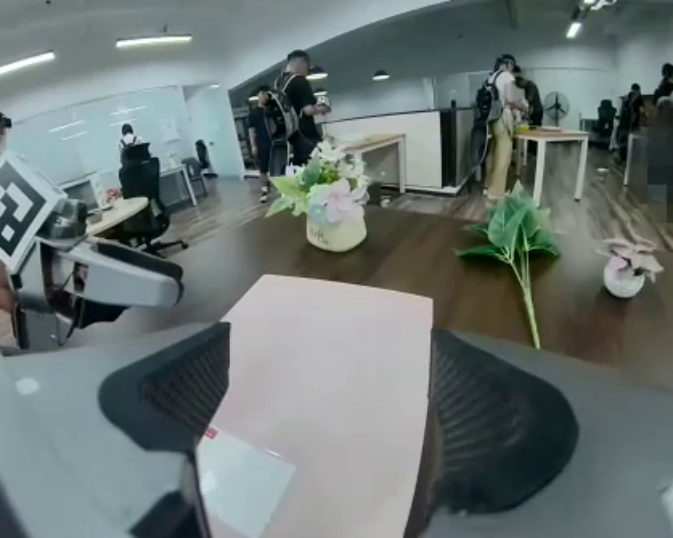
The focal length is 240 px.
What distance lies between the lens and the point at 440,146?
2.246m

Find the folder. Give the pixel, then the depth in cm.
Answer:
[338, 333], 25.2 cm

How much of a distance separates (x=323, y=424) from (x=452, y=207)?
2.476 m

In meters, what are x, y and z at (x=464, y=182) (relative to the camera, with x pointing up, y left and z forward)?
(1.005, -1.604, 2.668)

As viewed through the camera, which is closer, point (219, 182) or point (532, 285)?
point (532, 285)

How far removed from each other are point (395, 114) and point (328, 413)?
2.907 m

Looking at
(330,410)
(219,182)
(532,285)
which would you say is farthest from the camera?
(219,182)

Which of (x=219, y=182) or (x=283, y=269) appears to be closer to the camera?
(x=283, y=269)

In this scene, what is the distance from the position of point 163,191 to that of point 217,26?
3.621m

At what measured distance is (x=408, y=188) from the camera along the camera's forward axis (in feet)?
9.116

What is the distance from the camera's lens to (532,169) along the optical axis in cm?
293.4

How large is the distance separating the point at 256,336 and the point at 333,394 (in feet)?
0.346

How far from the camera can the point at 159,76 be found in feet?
9.804

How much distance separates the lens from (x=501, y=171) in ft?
6.627

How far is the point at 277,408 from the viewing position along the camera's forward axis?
18.9cm

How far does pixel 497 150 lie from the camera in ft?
6.326

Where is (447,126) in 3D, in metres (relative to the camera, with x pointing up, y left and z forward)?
(1.448, -1.200, 2.135)

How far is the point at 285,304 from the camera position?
29.8cm
